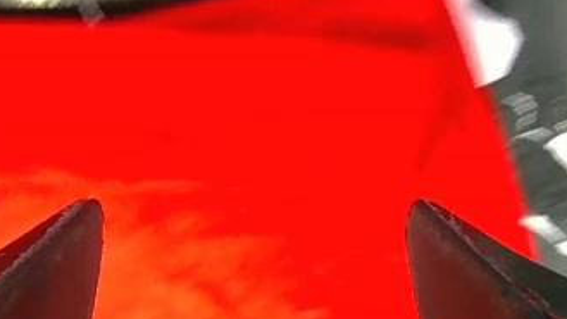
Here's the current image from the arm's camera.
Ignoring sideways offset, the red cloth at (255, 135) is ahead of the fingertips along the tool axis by 0.030m.
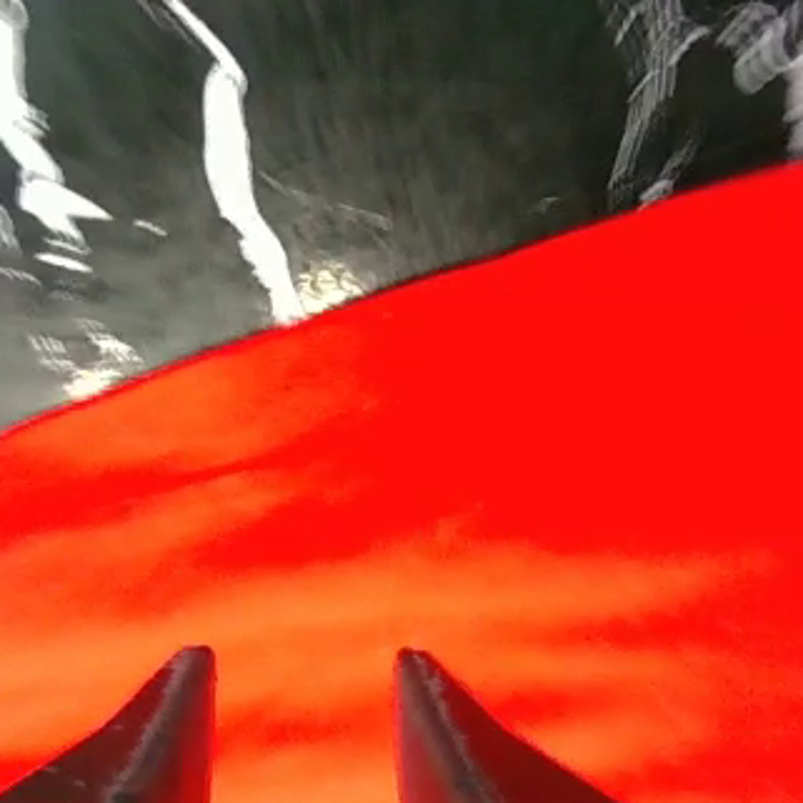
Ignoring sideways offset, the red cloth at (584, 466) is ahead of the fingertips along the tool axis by 0.035m.
